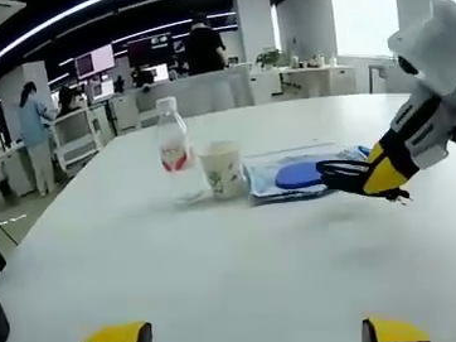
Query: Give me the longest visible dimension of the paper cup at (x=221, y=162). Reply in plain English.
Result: Around 3.7 inches long.
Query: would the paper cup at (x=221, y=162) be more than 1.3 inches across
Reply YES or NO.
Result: YES
